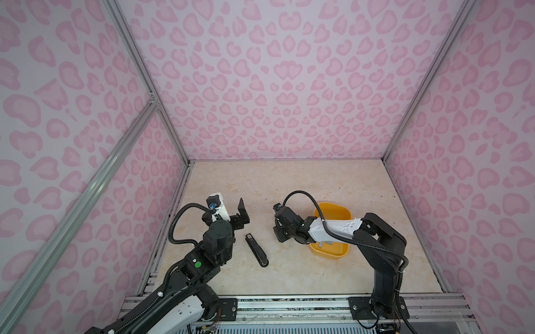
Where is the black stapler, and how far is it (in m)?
(259, 253), 0.858 m
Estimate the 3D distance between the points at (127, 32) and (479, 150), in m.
1.301
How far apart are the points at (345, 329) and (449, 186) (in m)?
0.685
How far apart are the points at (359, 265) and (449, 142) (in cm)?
61.0
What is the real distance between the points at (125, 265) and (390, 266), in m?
0.888
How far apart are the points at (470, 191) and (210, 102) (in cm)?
111.2
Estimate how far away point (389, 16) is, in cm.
75.3
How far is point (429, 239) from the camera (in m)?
0.948
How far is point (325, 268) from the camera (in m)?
0.846
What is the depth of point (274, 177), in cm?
115.5
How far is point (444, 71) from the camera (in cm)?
83.7
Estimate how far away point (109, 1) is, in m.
0.680
